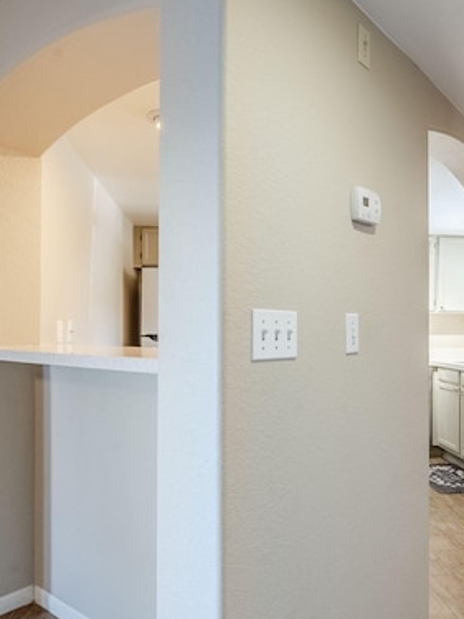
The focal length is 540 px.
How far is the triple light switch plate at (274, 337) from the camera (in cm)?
122.0
